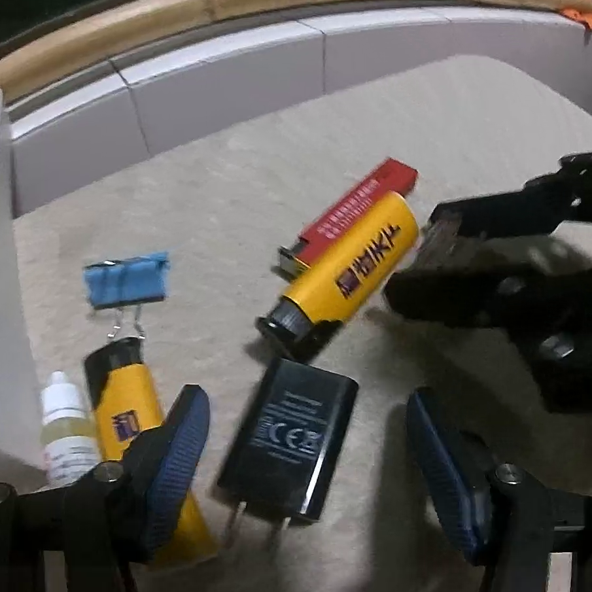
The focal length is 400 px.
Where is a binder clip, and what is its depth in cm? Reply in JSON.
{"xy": [127, 277], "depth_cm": 14.6}
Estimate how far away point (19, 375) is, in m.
0.12
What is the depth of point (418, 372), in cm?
13.4
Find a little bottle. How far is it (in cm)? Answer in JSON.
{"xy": [67, 432], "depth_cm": 10.2}
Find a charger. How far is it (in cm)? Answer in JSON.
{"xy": [288, 443], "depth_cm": 10.4}
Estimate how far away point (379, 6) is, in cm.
38.2
